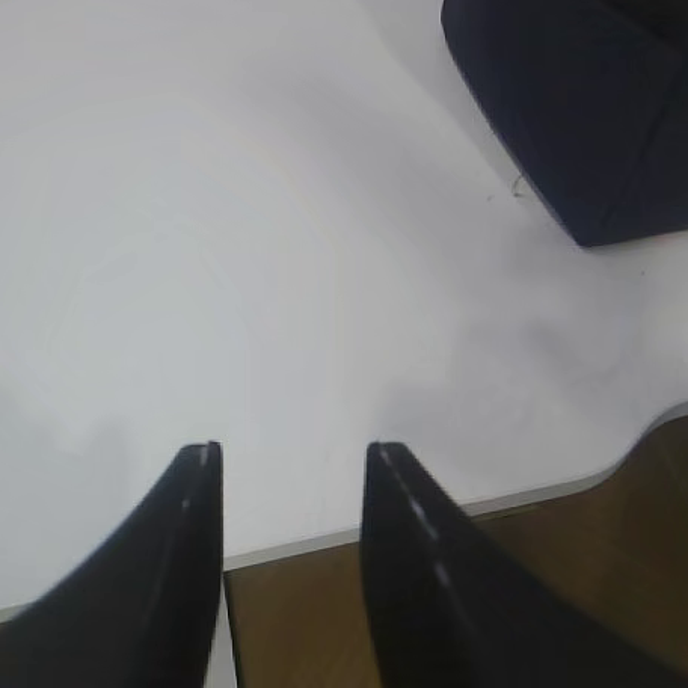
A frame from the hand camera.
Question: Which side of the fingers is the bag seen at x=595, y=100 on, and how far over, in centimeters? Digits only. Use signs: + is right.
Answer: 14.7

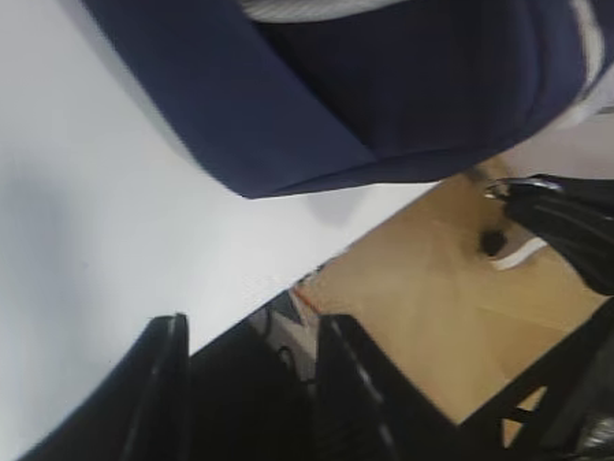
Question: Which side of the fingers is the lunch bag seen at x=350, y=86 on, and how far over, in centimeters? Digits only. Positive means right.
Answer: 3.5

